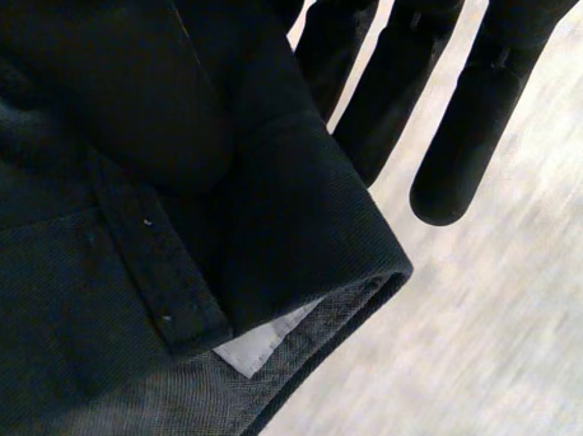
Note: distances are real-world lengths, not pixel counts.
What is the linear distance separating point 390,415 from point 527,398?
139mm

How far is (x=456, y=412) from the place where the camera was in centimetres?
52.6

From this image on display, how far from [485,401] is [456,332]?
0.246 feet

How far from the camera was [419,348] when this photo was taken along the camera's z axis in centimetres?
53.5

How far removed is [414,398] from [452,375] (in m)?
0.047

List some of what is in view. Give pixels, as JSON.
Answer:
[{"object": "white label", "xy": [257, 346]}]

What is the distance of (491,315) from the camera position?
20.42 inches

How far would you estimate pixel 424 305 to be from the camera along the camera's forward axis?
53.4cm

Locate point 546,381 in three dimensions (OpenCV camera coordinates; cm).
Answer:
(25.6, 16.5, 50.7)

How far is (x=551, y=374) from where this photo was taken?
0.506 meters

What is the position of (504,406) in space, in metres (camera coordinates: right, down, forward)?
(0.217, 0.192, 0.516)

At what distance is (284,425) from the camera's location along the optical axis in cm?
56.9

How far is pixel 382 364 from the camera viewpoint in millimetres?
545

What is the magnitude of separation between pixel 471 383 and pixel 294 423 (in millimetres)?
197

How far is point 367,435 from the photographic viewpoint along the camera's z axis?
546 millimetres
